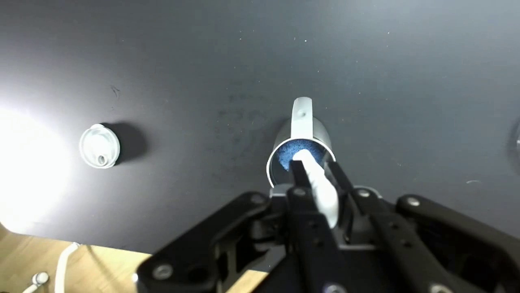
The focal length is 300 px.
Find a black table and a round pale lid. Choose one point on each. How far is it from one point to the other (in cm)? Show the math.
Black table: at (195, 73), depth ≈ 58.3 cm
Round pale lid: at (99, 147), depth ≈ 62.6 cm
Difference in the image plane ≈ 25.5 cm
Depth difference = 62.6 - 58.3 = 4.3 cm
Straight-line distance = sqrt(difference in the image plane^2 + depth difference^2) = sqrt(25.5^2 + 4.3^2) = 25.9 cm
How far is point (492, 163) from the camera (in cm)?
54.6
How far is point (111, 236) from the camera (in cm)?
68.3
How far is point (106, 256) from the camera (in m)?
1.60
